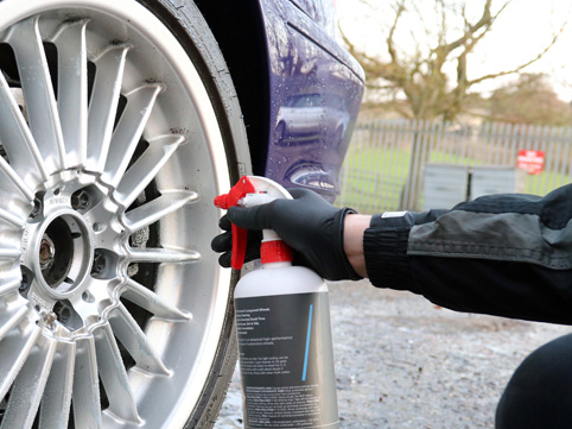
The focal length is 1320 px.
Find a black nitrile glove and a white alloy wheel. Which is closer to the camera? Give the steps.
Black nitrile glove: at (299, 232), depth ≈ 115.0 cm
White alloy wheel: at (57, 251), depth ≈ 132.0 cm
Compare the depths: 115.0 < 132.0
Closer: black nitrile glove
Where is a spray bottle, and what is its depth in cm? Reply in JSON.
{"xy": [283, 340], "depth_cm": 117.9}
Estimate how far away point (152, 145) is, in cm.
140.1
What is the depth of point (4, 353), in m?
1.241
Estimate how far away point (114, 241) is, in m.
1.341
